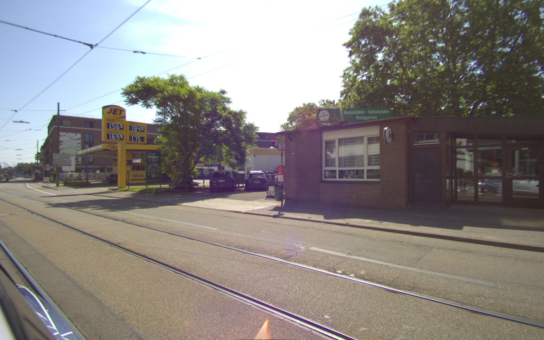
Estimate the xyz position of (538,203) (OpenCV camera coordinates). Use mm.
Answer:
(8974, 1101, 9360)

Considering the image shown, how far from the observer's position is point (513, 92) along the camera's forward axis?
19540mm

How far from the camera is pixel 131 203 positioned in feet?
51.6

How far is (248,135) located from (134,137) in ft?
40.0

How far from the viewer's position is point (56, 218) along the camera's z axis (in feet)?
33.2

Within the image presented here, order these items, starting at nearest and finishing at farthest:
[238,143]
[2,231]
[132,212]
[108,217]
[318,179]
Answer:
1. [2,231]
2. [108,217]
3. [132,212]
4. [318,179]
5. [238,143]

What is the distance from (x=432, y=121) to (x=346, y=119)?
3.51 m

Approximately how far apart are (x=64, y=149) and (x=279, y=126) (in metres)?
59.2

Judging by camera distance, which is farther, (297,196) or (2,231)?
(297,196)

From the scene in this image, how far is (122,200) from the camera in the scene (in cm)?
1803

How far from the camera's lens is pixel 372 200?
11.5m

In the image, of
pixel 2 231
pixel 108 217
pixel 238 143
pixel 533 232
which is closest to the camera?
pixel 533 232

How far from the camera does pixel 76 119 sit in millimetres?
78844

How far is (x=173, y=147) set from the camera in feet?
90.5

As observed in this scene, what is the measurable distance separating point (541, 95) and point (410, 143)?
51.6 ft

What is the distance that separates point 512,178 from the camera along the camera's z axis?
32.2ft

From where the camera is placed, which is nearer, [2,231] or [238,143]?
[2,231]

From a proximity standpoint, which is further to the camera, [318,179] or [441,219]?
[318,179]

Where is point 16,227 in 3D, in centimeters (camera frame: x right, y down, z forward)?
(-724, 163, 813)

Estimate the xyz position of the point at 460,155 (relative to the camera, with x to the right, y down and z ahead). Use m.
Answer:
(7.37, -0.51, 10.80)

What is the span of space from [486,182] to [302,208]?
735cm

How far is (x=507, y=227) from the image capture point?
7362mm

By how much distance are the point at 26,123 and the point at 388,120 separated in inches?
1716
